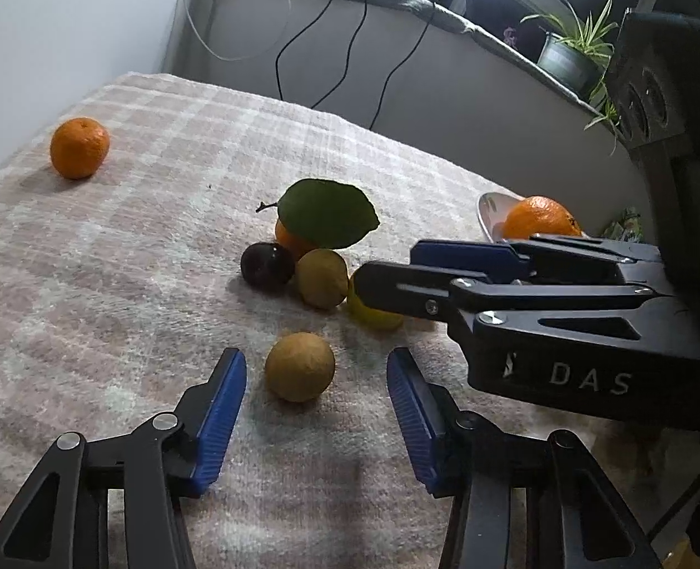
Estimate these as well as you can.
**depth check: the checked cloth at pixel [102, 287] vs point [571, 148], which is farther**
point [571, 148]

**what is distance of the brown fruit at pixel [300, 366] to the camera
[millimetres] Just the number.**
116

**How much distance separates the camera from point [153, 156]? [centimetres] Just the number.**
18.7

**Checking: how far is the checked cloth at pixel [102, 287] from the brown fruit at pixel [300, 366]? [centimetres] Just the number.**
9.2

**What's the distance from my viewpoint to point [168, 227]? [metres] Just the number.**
0.154

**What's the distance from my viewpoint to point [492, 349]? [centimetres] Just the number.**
7.6

